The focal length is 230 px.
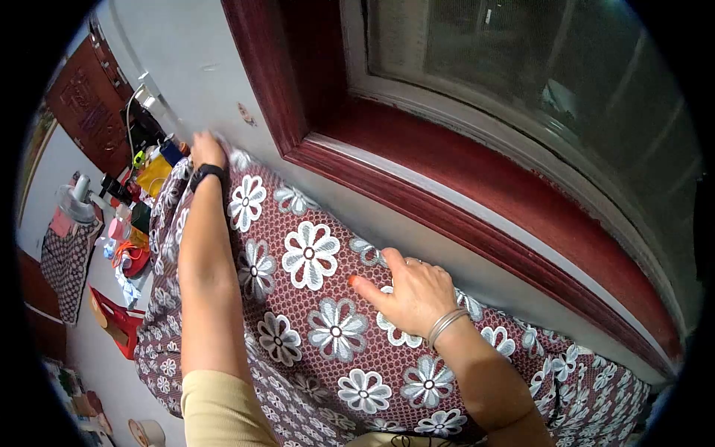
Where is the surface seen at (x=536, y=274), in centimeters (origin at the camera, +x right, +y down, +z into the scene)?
(17.8, 4.5, 18.5)

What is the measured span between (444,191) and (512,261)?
0.104 meters

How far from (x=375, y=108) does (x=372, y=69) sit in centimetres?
5.2

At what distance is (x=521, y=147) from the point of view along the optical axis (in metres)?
0.184

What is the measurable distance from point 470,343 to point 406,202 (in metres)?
0.170

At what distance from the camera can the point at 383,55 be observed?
0.634 ft

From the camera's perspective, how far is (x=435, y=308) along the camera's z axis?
227 millimetres

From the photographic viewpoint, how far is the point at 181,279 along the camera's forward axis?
19.1 centimetres

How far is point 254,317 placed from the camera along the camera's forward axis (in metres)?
0.295

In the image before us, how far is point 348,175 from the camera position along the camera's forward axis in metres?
0.236

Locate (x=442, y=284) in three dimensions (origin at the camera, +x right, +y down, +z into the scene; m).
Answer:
(0.094, 0.064, 0.257)

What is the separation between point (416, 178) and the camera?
0.646ft

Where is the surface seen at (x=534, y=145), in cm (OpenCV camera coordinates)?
(17.0, -8.5, 17.0)

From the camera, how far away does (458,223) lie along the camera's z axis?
19.9 centimetres

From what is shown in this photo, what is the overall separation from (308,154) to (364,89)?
10.4 cm

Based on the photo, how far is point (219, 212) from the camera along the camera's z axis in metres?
0.285
